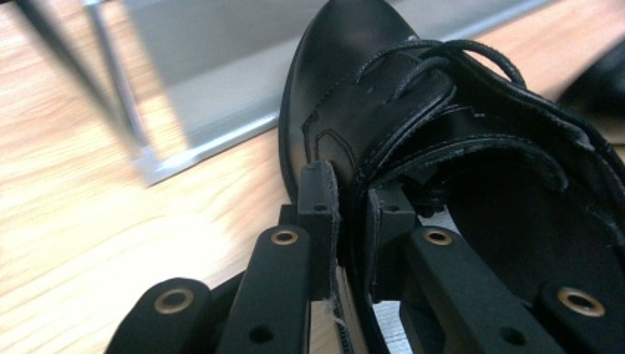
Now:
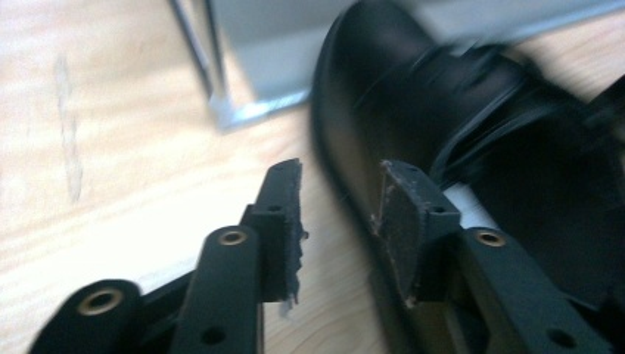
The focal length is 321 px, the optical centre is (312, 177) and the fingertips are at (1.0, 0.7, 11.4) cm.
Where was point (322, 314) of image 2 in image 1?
out of view
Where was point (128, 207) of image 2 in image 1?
[49, 285]
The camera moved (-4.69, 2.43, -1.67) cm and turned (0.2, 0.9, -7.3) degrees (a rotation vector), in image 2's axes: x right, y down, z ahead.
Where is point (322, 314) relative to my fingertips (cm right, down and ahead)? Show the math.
In image 1: out of view, so can't triangulate
Depth by eye ≈ 16.7 cm
Right of the camera = (x - centre x) × depth / focal length = (322 - 312) × 16.7 / 321 = 0.5 cm
Down from the camera = (y - centre y) × depth / focal length = (314 - 177) × 16.7 / 321 = 7.1 cm
From the fingertips = (right, down, depth) - fingertips = (0.5, 7.1, 16.7) - (1.0, 0.7, 11.4) = (-0.5, 6.4, 5.3) cm
Would closing now pinch that exact spot? no
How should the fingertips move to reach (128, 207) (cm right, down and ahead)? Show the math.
In image 1: (49, 285)
Lens distortion: small
With the camera's turn undone = (49, 285) rotated by (-0.2, -0.9, 7.3) degrees = (28, 253)
Shift in x = 28 - 128 = -100 px
Pixels from centre = 28 - 312 = -284 px
Depth = (focal length × move right - pixels from centre × move ahead) / shift = (321 × (-4.69) - (-284) × (-1.67)) / (-100) = (-1505.49 - 474.28) / (-100) = -1979.77 / (-100) = 19.8 cm
Right of the camera = (x - centre x) × depth / focal length = (128 - 312) × 19.8 / 321 = -11.3 cm
Down from the camera = (y - centre y) × depth / focal length = (207 - 177) × 19.8 / 321 = 1.9 cm
From the fingertips = (right, down, depth) - fingertips = (-11.3, 1.9, 19.8) - (1.0, 0.7, 11.4) = (-12.3, 1.2, 8.4) cm
Would closing now pinch that exact spot? no
